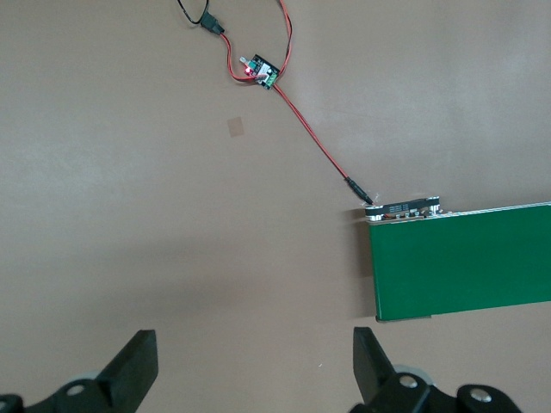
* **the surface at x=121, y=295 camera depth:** 58 cm
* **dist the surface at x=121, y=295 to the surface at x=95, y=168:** 22 cm
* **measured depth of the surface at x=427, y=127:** 54 cm
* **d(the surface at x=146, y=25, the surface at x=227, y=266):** 41 cm
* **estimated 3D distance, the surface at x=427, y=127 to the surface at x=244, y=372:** 52 cm
